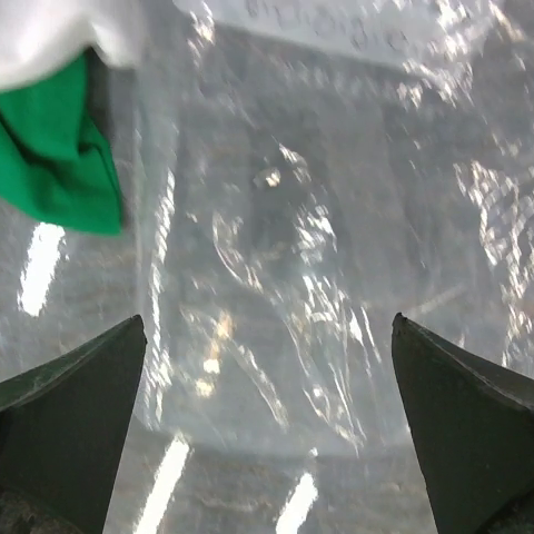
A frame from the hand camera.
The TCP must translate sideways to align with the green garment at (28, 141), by 10 centimeters left.
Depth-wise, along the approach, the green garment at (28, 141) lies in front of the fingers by 7 centimeters.
